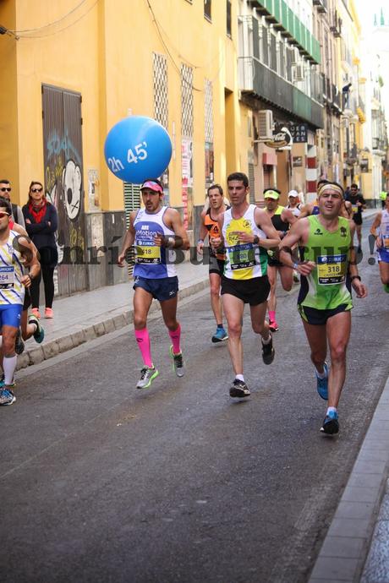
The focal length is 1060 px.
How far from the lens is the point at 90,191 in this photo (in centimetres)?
1930

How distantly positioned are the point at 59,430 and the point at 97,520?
2474 millimetres

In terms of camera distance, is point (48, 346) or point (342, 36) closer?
point (48, 346)

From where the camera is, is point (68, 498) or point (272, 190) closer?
point (68, 498)

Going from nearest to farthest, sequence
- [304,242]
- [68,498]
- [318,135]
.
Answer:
[68,498], [304,242], [318,135]

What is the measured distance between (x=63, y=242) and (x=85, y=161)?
1987mm

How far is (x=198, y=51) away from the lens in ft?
91.0

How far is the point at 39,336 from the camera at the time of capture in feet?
35.3

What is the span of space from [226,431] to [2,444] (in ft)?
5.23

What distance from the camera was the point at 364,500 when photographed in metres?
5.63

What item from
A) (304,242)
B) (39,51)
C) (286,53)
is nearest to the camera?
(304,242)

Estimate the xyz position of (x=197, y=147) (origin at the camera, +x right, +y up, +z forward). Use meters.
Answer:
(0.08, 3.76, 27.75)

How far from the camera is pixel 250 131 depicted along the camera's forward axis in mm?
35656

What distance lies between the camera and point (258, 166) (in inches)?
1457

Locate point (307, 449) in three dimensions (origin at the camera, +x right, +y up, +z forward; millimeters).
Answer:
(745, -1046, 7027)

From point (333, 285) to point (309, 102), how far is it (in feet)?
136

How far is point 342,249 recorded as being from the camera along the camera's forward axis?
25.2 ft

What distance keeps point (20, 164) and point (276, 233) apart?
727 cm

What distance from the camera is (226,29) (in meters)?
31.5

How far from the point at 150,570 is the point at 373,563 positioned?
995 millimetres

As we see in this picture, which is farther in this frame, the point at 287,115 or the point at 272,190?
the point at 287,115

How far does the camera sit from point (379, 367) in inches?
407

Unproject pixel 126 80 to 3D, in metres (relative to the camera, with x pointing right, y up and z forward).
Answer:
(-1.35, 4.18, 21.11)
